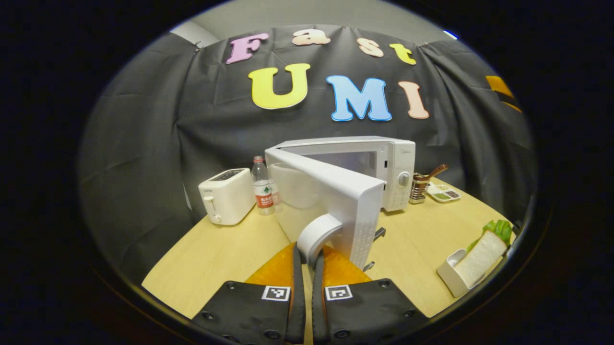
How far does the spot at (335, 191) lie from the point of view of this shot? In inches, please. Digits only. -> 4.8
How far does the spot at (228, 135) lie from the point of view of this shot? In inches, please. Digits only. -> 28.3
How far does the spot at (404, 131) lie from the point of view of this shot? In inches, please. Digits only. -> 29.4
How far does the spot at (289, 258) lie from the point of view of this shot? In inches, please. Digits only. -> 4.3
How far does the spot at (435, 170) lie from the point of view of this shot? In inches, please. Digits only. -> 16.1
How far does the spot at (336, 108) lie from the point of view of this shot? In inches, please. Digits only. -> 28.5
